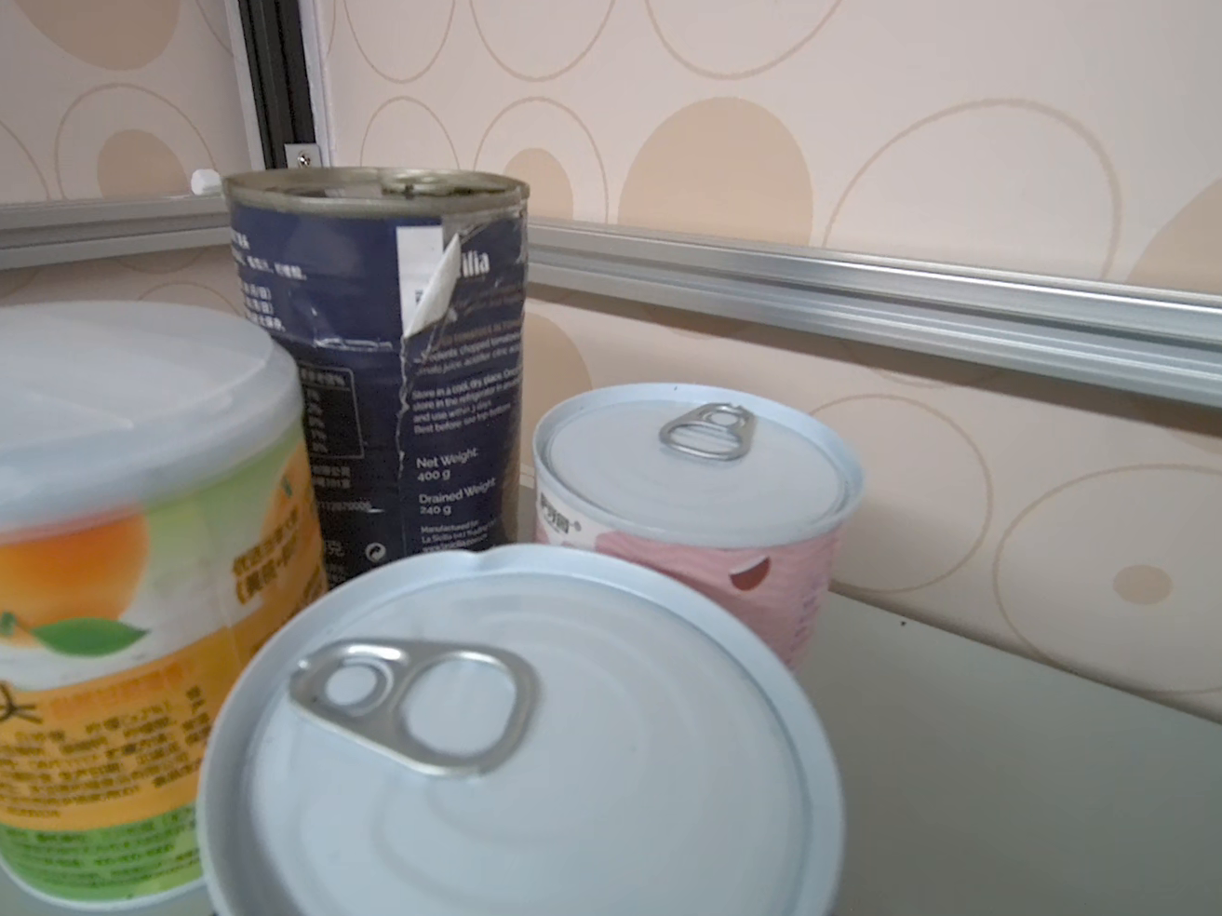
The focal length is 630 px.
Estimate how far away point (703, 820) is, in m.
0.07
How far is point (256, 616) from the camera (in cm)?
10.8
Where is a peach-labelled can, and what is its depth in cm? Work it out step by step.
Location: (525, 822)
Edges: (200, 826), (843, 826)
Size in pixels = 843 - 200 = 643 px
Actual size: about 6.9 cm
Depth = focal length * actual size / size in pixels = 630 * 6.9 / 643 = 6.8 cm
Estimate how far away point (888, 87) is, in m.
0.26
